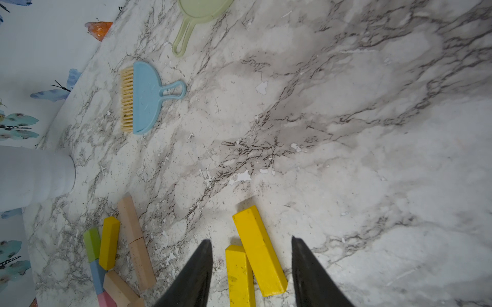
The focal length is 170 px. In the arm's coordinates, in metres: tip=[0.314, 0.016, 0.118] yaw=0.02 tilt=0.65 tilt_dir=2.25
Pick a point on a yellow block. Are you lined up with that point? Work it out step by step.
Yellow block: pixel (260, 253)
Where the gripper would land if lowered straight down: (290, 203)
Error right in the image ≈ -0.031 m
Error up in the image ≈ -0.054 m
Image right, in the arm's axes = (cos(yaw), sin(yaw)) = (cos(0.02), sin(0.02)) = (1.000, 0.020)
Image up, in the arm's axes = (-sin(yaw), cos(yaw)) = (-0.020, 1.000)
Move = error right × image right + error up × image up = -0.031 × (1.000, 0.020) + (-0.054) × (-0.020, 1.000) = (-0.030, -0.055) m
Goal = tip + move = (0.314, 0.016) + (-0.030, -0.055) = (0.284, -0.039) m
Length of the move = √((-0.030)² + (-0.055)²) = 0.063 m
Lined up (within 0.02 m)? 0.063 ≥ 0.02, so no
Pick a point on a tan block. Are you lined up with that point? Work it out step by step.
Tan block: pixel (129, 218)
Where the gripper would land if lowered straight down: (290, 203)
Error right in the image ≈ -0.282 m
Error up in the image ≈ -0.053 m
Image right, in the arm's axes = (cos(yaw), sin(yaw)) = (cos(0.02), sin(0.02)) = (1.000, 0.020)
Image up, in the arm's axes = (-sin(yaw), cos(yaw)) = (-0.020, 1.000)
Move = error right × image right + error up × image up = -0.282 × (1.000, 0.020) + (-0.053) × (-0.020, 1.000) = (-0.281, -0.059) m
Goal = tip + move = (0.314, 0.016) + (-0.281, -0.059) = (0.033, -0.043) m
Length of the move = √((-0.281)² + (-0.059)²) = 0.287 m
Lined up (within 0.02 m)? 0.287 ≥ 0.02, so no
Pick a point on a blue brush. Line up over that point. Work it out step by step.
Blue brush: pixel (144, 97)
Where the gripper would land if lowered straight down: (290, 203)
Error right in the image ≈ -0.251 m
Error up in the image ≈ 0.146 m
Image right, in the arm's axes = (cos(yaw), sin(yaw)) = (cos(0.02), sin(0.02)) = (1.000, 0.020)
Image up, in the arm's axes = (-sin(yaw), cos(yaw)) = (-0.020, 1.000)
Move = error right × image right + error up × image up = -0.251 × (1.000, 0.020) + 0.146 × (-0.020, 1.000) = (-0.254, 0.141) m
Goal = tip + move = (0.314, 0.016) + (-0.254, 0.141) = (0.060, 0.157) m
Length of the move = √((-0.254)² + 0.141²) = 0.291 m
Lined up before the move (within 0.02 m)? 0.291 ≥ 0.02, so no
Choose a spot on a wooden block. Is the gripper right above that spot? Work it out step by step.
Wooden block: pixel (111, 223)
Where the gripper would land if lowered straight down: (290, 203)
Error right in the image ≈ -0.336 m
Error up in the image ≈ -0.071 m
Image right, in the arm's axes = (cos(yaw), sin(yaw)) = (cos(0.02), sin(0.02)) = (1.000, 0.020)
Image up, in the arm's axes = (-sin(yaw), cos(yaw)) = (-0.020, 1.000)
Move = error right × image right + error up × image up = -0.336 × (1.000, 0.020) + (-0.071) × (-0.020, 1.000) = (-0.335, -0.078) m
Goal = tip + move = (0.314, 0.016) + (-0.335, -0.078) = (-0.021, -0.062) m
Length of the move = √((-0.335)² + (-0.078)²) = 0.344 m
Lined up (within 0.02 m)? 0.344 ≥ 0.02, so no
